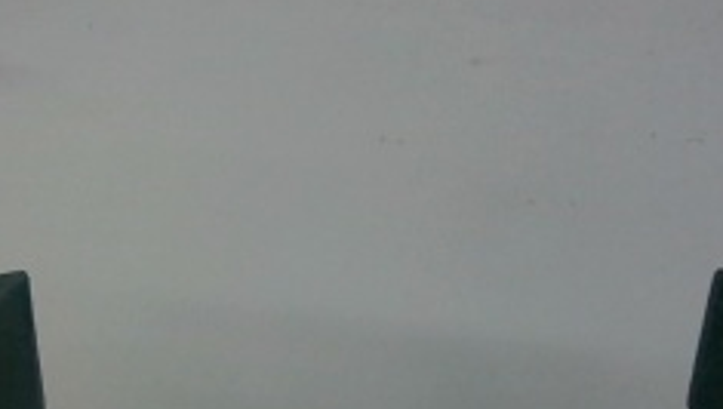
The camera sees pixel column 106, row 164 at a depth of 23 cm.
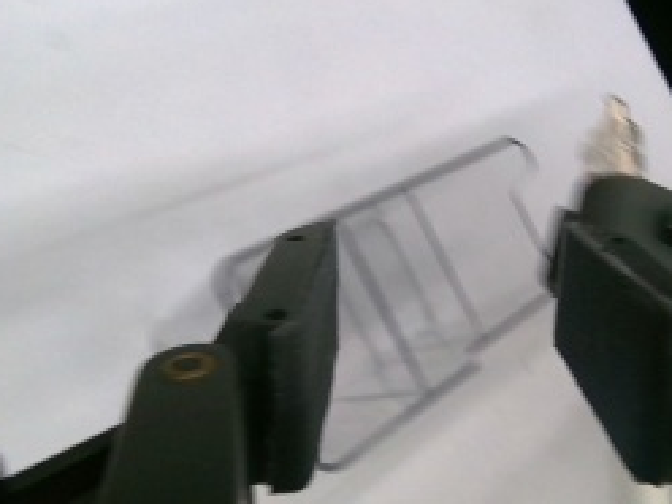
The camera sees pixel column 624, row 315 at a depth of 8 cm.
